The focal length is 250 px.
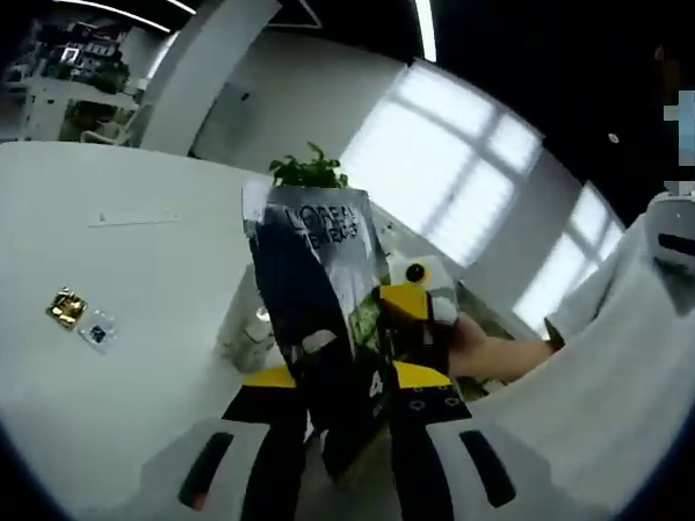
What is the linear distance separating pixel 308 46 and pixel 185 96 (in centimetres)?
174.1

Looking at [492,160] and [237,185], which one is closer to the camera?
[237,185]

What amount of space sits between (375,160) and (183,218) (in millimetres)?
2198

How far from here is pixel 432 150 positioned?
2232 mm

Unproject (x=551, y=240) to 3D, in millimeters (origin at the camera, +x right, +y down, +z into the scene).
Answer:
(2167, -187, 1938)

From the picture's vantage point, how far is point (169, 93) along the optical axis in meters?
1.629

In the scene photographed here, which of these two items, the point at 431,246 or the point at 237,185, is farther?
the point at 431,246

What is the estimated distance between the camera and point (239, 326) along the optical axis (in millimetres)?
312

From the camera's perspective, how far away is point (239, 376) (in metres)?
0.325

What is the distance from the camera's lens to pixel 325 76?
7.774 feet

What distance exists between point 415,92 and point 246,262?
260.9cm

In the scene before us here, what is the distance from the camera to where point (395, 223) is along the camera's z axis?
8.017 ft

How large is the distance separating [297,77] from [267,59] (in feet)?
2.386

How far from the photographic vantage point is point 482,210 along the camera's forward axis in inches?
85.78

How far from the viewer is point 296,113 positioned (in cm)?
253.7

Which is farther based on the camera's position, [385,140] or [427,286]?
[385,140]

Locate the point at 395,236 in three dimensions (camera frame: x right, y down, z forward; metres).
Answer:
(0.332, -0.169, 1.690)
